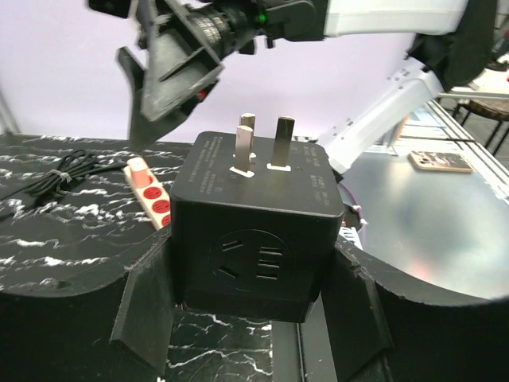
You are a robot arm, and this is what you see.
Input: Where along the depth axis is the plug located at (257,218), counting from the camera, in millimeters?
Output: 100 mm or so.
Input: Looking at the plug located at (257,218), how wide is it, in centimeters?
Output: That'd be about 5.6 cm.
